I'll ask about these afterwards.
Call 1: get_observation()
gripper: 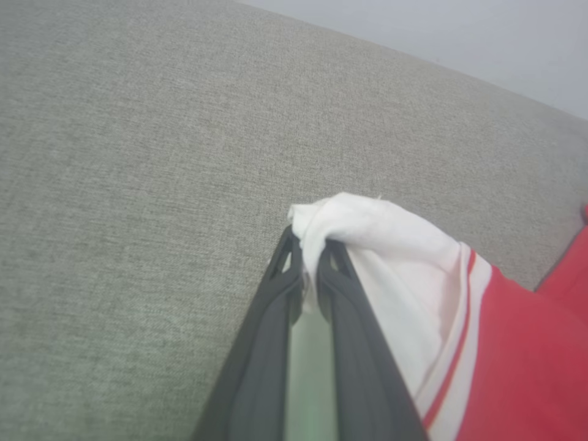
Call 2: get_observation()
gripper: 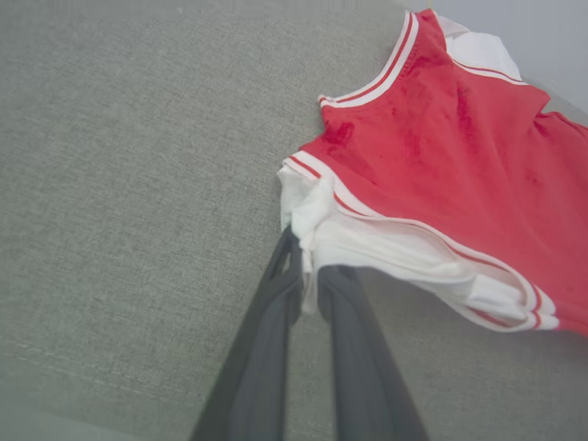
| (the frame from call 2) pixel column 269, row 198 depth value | 0.194m |
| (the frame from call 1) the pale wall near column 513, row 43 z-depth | 0.470m |
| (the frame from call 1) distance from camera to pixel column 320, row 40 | 0.297m |
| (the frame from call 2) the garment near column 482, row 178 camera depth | 0.229m |
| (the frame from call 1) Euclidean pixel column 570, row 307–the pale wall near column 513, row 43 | 0.512m |
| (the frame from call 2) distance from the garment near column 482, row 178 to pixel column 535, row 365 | 0.144m |
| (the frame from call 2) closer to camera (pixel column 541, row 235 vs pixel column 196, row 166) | pixel column 196, row 166 |
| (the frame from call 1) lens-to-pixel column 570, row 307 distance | 0.178m |
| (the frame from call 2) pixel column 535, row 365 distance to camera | 0.199m |
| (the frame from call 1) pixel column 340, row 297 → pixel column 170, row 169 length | 0.134m |
